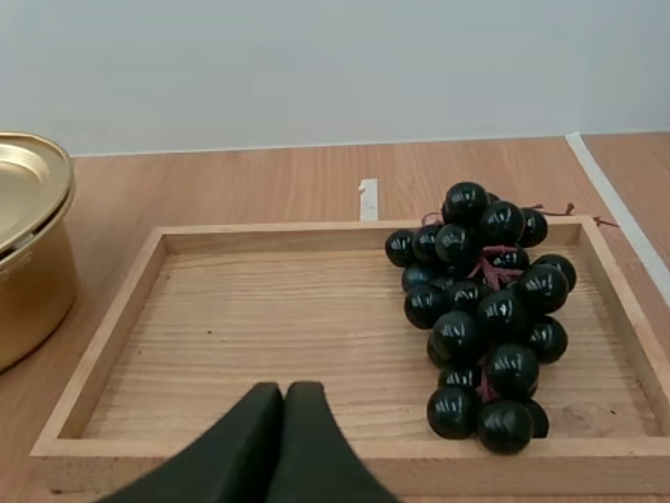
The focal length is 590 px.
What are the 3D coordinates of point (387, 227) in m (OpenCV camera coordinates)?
(0.030, -0.014, 0.338)

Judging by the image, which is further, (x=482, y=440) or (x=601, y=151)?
(x=601, y=151)

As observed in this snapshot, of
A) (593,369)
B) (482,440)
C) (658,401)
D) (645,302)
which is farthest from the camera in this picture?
(645,302)

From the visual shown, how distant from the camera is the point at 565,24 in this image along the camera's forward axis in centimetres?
41.1

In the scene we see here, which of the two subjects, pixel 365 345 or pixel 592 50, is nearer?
pixel 365 345

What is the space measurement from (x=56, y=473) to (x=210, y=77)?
30.9cm

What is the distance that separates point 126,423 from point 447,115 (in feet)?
1.067

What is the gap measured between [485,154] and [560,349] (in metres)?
0.241

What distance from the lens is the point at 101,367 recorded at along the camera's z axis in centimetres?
27.6

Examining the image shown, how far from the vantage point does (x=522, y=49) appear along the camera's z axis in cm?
42.4

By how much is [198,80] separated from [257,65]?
48mm

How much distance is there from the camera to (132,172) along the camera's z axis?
47.0 centimetres

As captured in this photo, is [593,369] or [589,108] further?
[589,108]

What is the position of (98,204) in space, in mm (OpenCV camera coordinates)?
(-173, -35, 434)

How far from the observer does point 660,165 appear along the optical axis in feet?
1.356

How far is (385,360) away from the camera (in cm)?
27.7

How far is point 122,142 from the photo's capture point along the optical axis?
1.608 ft

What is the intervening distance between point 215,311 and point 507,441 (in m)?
0.170

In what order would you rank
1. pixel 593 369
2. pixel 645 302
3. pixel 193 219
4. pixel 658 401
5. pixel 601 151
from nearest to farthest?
pixel 658 401 → pixel 593 369 → pixel 645 302 → pixel 193 219 → pixel 601 151

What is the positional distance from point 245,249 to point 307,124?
0.157m

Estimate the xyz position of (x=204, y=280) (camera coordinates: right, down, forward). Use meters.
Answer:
(-0.074, 0.016, 0.337)

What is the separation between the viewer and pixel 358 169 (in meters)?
0.444

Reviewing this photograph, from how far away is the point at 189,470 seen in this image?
0.251 ft
